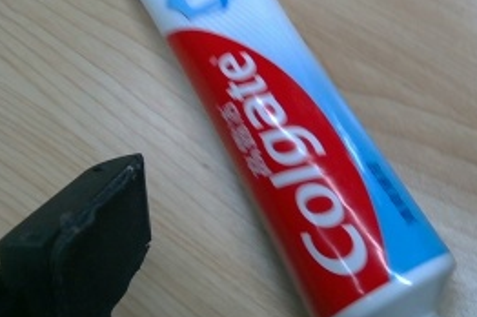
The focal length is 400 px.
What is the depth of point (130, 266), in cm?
8.2
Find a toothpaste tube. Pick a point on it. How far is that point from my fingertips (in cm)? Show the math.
Where the fingertips would meet: pixel (316, 172), depth ≈ 11.2 cm
Toothpaste tube: pixel (370, 263), depth ≈ 8.9 cm
Forward = object depth − fingertip depth = 8.9 − 11.2 = -2.3 cm
Right of the fingertips ≈ 1.0 cm
Down from the fingertips ≈ 1.9 cm
Total distance = √(forward² + right² + down²) = √((-2.3)² + 1.0² + 1.9²) = 3.1 cm
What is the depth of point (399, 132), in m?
0.141
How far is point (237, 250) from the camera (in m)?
0.125
